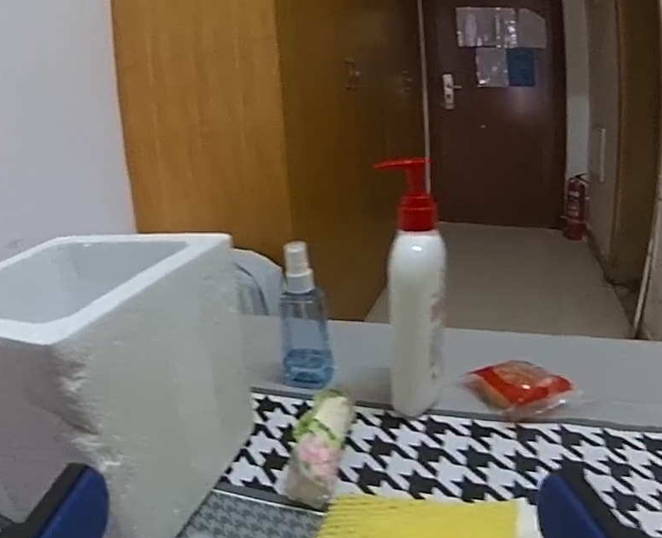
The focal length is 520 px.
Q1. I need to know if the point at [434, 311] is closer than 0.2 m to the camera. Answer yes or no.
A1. no

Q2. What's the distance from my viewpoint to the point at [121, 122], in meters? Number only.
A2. 1.60

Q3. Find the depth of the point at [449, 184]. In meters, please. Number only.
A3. 3.84

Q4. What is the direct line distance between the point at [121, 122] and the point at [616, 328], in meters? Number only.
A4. 2.18

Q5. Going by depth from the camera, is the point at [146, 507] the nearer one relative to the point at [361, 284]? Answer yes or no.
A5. yes

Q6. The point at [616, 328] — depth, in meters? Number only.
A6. 2.09

